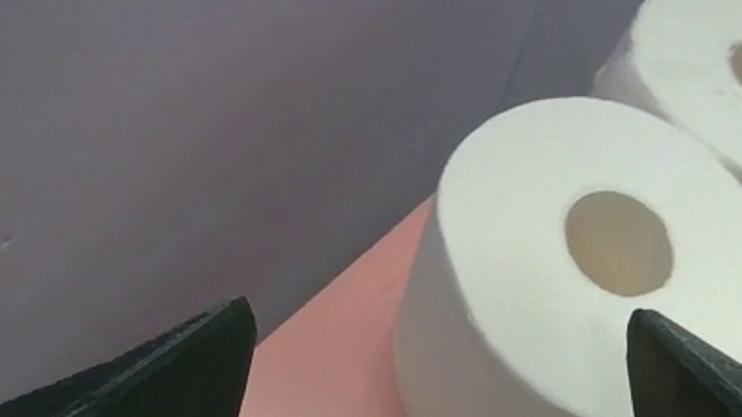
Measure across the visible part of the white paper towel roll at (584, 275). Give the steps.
Real span ~ 13.8 cm
Opposite edges: (404, 408), (726, 172)
Apparent span = sqrt((726 - 404)**2 + (408 - 172)**2) = 399 px
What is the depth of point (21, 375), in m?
0.264
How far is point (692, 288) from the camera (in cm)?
21.1
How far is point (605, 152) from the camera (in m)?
0.229
